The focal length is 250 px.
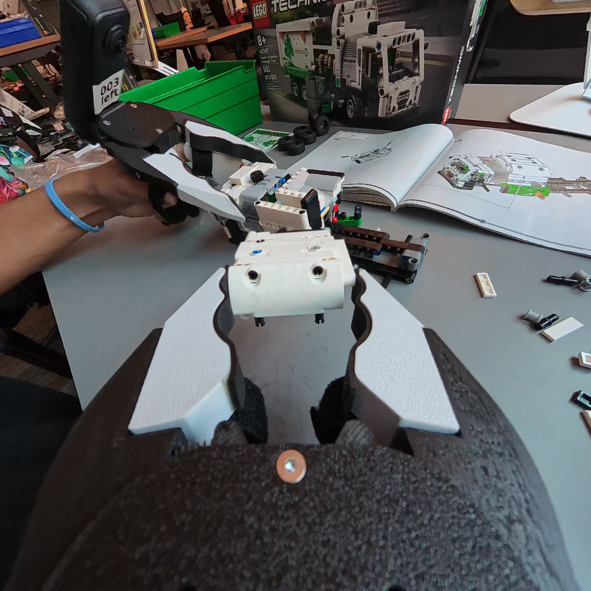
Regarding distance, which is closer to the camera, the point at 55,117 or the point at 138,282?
the point at 138,282

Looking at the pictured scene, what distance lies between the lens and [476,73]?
1.018 metres

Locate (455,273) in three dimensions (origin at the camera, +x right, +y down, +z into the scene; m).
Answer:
(0.137, -0.019, 0.213)

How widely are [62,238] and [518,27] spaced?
150.2 cm

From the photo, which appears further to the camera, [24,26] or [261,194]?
[24,26]

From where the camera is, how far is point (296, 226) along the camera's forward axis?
212mm

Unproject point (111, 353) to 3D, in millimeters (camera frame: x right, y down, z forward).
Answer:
(-170, 53, 229)

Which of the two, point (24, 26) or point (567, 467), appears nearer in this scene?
point (567, 467)

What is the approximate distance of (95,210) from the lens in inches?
11.56

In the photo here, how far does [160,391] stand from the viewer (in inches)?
2.68

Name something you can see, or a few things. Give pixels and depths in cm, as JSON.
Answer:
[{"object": "white cab block", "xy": [289, 281], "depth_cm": 12.0}]

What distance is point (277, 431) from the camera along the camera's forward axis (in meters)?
0.162

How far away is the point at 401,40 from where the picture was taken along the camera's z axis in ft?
1.078

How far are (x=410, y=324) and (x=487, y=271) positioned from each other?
6.69 inches

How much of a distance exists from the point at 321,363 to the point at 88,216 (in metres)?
0.324

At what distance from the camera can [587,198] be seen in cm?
23.5

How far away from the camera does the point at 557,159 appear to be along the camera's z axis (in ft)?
0.905

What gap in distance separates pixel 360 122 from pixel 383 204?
25.2cm
